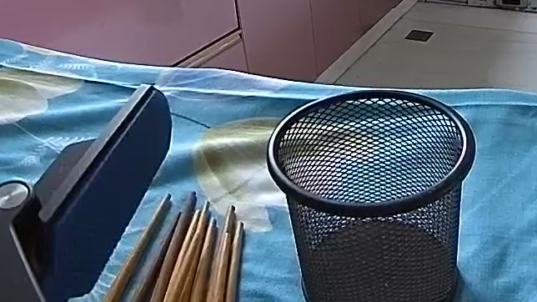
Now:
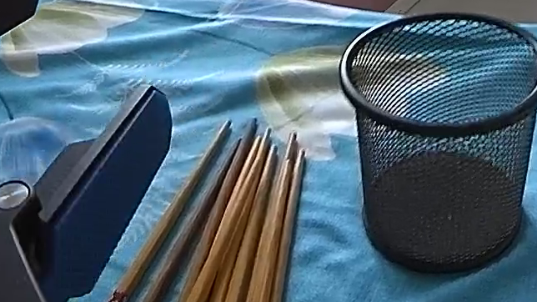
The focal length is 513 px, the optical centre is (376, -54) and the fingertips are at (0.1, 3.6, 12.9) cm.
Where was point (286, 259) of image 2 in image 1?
out of view
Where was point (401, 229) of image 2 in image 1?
[338, 298]
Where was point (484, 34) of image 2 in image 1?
[407, 111]
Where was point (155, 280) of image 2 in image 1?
out of view
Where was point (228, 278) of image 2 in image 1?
out of view
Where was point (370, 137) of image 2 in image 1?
[300, 215]
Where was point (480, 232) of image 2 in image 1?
[416, 297]
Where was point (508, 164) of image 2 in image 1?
[438, 235]
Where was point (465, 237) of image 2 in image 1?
out of view
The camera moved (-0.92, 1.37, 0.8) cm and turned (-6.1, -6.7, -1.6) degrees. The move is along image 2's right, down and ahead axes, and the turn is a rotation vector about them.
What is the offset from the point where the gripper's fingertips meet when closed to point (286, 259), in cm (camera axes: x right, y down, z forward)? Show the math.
In image 1: out of view, so can't triangulate
Depth ≈ 21.3 cm
Right of the camera ≈ -4.4 cm
Down from the camera ≈ 15.2 cm
From the fingertips = (right, down, depth) - fingertips = (-4.4, 15.2, 21.3) - (0.1, 3.6, 12.9) = (-4.5, 11.6, 8.4) cm
Between the fingers? no
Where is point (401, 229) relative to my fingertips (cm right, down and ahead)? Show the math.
In image 1: (338, 298)
Lens distortion: too large to triangulate
Depth ≈ 20.5 cm
Right of the camera ≈ 1.1 cm
Down from the camera ≈ 12.7 cm
From the fingertips = (right, down, depth) - fingertips = (1.1, 12.7, 20.5) - (0.1, 3.6, 12.9) = (1.0, 9.1, 7.6) cm
Between the fingers? no
